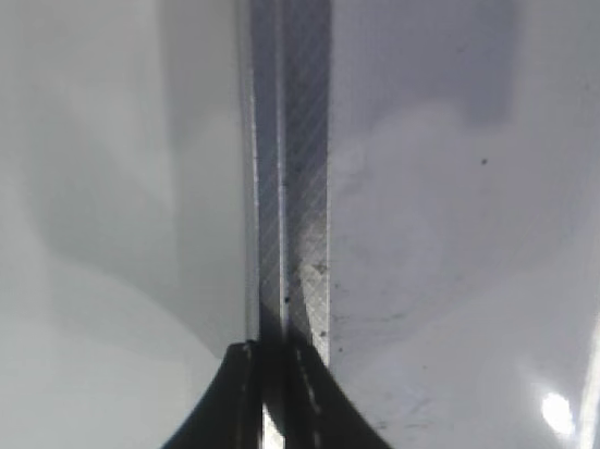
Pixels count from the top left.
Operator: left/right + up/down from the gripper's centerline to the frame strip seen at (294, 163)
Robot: Before approaching the frame strip seen at (294, 163), the arm must first move 4 mm right and 50 mm up.
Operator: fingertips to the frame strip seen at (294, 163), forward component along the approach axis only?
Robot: Along where the gripper points, the separation between its tips and the frame strip seen at (294, 163) is 16 mm.
